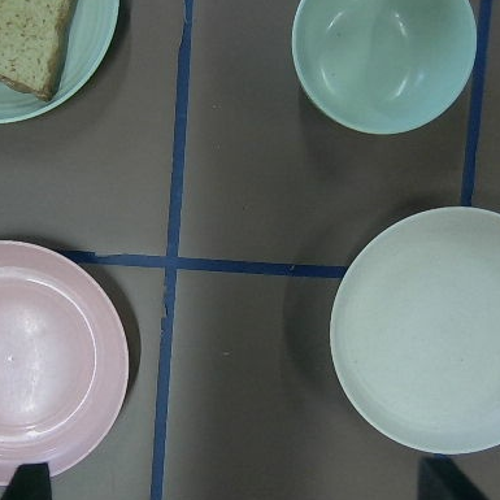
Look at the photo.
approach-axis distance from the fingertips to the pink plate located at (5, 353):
0.343 m
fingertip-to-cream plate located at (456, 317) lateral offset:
0.211 m right
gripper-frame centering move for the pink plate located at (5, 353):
0.166 m left, 0.063 m down
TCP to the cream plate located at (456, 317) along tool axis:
0.340 m
